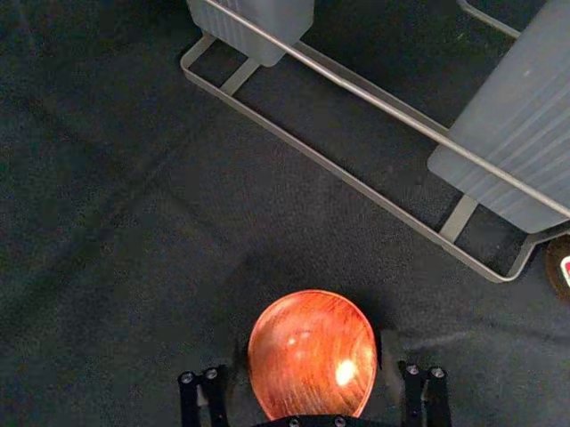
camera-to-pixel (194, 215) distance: 213 mm.
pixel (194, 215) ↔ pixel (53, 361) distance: 112 mm.
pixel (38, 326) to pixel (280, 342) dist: 141 mm.
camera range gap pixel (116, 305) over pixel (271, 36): 49 mm.
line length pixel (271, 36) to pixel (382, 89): 107 mm.
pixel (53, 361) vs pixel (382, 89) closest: Pixel (53, 361).
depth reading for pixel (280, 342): 175 mm.
